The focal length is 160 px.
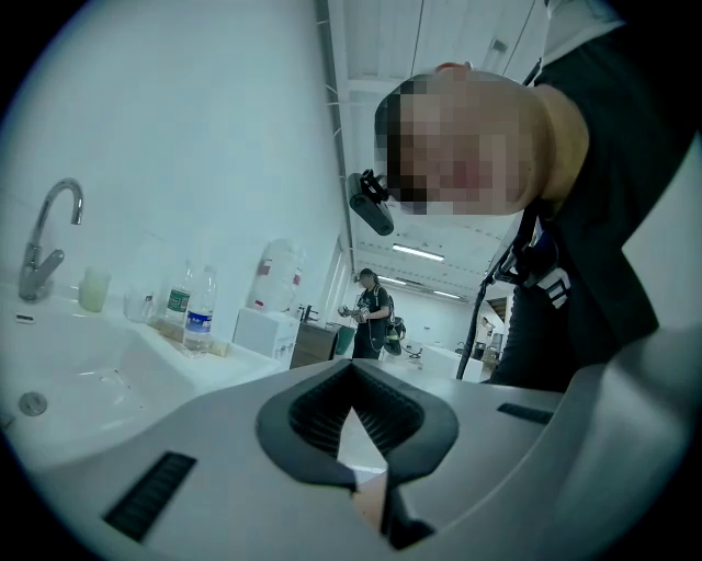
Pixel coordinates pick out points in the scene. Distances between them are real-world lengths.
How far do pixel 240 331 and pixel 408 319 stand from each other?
4.682m

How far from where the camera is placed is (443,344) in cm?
455.3

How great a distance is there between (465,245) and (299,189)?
3410 millimetres

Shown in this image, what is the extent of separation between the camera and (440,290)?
4.707m

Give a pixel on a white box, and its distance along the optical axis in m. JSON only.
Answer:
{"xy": [263, 330], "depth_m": 0.836}

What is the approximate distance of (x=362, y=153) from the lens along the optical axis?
1.848 meters

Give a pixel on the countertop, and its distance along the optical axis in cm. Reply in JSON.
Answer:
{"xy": [226, 362], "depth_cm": 34.8}

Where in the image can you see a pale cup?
(97, 290)

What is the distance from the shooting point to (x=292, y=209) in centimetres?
121.2

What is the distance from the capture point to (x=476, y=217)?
224.3cm

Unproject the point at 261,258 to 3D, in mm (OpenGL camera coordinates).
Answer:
(-583, 151, -989)

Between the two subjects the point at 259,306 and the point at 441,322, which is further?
the point at 441,322

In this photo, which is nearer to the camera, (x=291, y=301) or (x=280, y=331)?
(x=280, y=331)

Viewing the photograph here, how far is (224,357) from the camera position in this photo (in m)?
0.364

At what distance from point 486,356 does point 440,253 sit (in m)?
3.595

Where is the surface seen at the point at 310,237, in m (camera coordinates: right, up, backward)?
(-0.445, 0.485, -1.749)

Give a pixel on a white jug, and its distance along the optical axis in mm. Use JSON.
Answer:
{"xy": [279, 278], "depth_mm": 940}

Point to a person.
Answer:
(371, 311)

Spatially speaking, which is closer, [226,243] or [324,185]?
[226,243]

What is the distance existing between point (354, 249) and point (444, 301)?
3.253 metres

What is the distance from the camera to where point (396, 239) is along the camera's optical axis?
12.265ft

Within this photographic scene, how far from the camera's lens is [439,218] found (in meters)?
2.589
